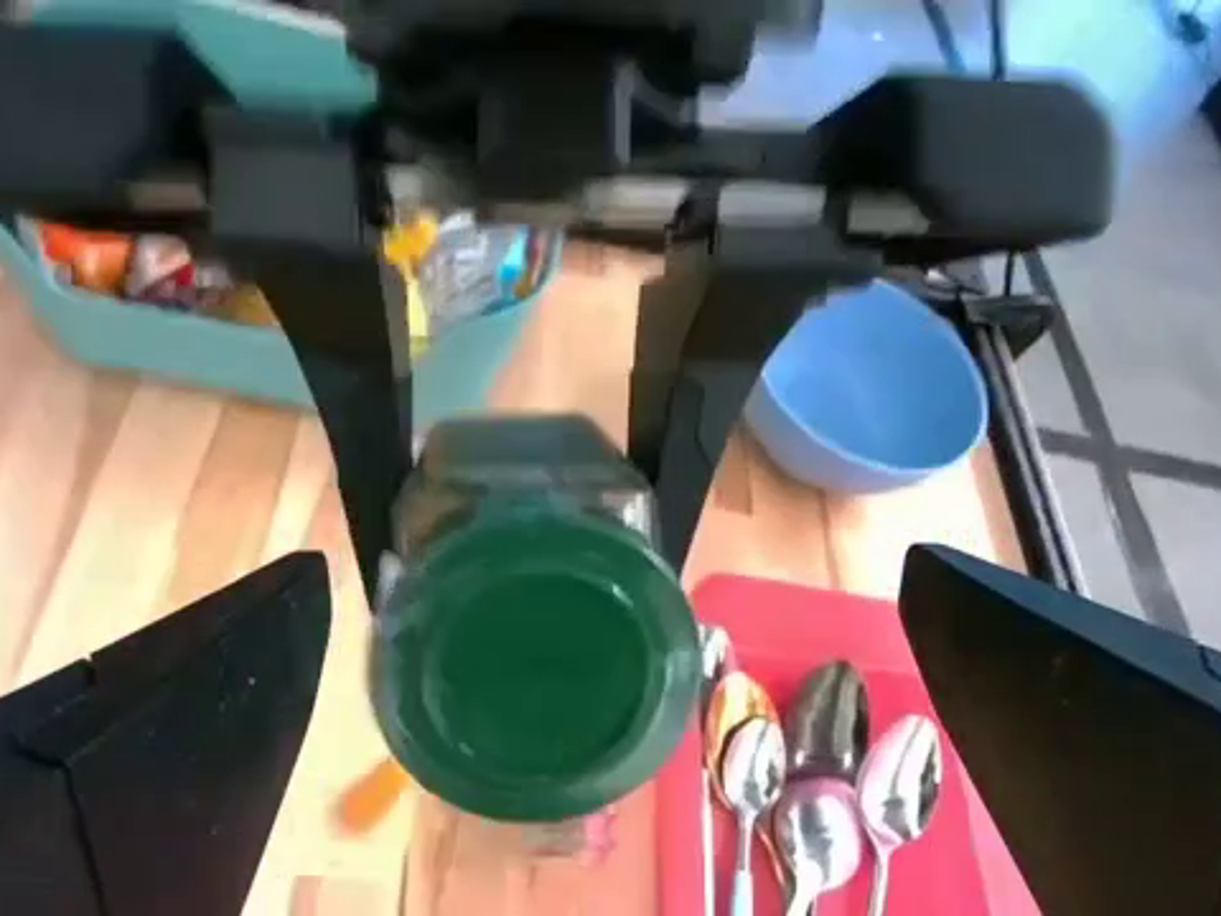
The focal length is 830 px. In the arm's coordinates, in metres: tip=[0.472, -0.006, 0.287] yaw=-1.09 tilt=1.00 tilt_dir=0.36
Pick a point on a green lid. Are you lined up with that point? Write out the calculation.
Green lid: pixel (538, 632)
Going straight down, the gripper lands at: (638, 593)
Error right in the picture ≈ -0.013 m
Error up in the picture ≈ -0.005 m
Picture right, in the arm's axes = (cos(yaw), sin(yaw)) = (cos(-1.09), sin(-1.09)) = (0.462, -0.887)
Picture up, in the arm's axes = (-sin(yaw), cos(yaw)) = (0.887, 0.462)
Move = error right × picture right + error up × picture up = -0.013 × (0.462, -0.887) + (-0.005) × (0.887, 0.462) = (-0.010, 0.009) m
New position = tip + move = (0.472, -0.006) + (-0.010, 0.009) = (0.462, 0.003) m
Distance to move = √((-0.010)² + 0.009²) = 0.013 m
Lined up (within 0.02 m)? 0.013 < 0.02, so yes
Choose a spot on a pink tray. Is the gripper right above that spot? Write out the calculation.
Pink tray: pixel (797, 627)
Going straight down, the gripper lands at: (638, 593)
Error right in the picture ≈ 0.160 m
Error up in the picture ≈ 0.124 m, ignoring height (the point only appears below the landing spot because of the viewpoint)
Picture right, in the arm's axes = (cos(yaw), sin(yaw)) = (cos(-1.09), sin(-1.09)) = (0.462, -0.887)
Picture up, in the arm's axes = (-sin(yaw), cos(yaw)) = (0.887, 0.462)
Move = error right × picture right + error up × picture up = 0.160 × (0.462, -0.887) + 0.124 × (0.887, 0.462) = (0.184, -0.085) m
New position = tip + move = (0.472, -0.006) + (0.184, -0.085) = (0.656, -0.091) m
Distance to move = √(0.184² + (-0.085)²) = 0.203 m
Lined up (within 0.02 m)? 0.203 ≥ 0.02, so no
